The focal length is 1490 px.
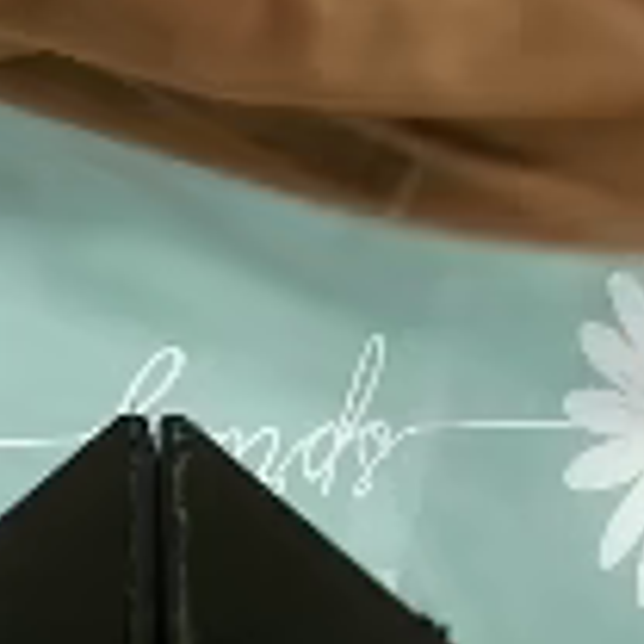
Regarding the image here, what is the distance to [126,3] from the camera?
0.36 meters

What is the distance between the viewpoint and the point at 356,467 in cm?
41.2

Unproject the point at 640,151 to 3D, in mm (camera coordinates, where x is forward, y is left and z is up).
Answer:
(444, -93, 50)

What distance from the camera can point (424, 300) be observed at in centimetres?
42.3

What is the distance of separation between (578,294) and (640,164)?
4.3 cm

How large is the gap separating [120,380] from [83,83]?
0.245 feet

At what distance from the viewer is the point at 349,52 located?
1.290ft

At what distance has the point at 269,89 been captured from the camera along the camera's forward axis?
0.38 metres

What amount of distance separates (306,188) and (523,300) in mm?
83

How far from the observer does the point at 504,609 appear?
443 millimetres

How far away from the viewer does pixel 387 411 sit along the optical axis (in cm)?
41.8

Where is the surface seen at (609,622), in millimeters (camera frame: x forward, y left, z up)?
(467, -87, -91)

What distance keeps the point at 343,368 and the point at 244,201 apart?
5.5 cm

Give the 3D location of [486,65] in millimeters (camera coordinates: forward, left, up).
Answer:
(415, -45, 71)

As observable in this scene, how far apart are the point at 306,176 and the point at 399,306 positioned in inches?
1.89

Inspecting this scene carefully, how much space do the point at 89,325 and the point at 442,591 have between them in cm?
13.5

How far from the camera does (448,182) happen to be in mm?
417

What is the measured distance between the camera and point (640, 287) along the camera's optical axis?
0.47m
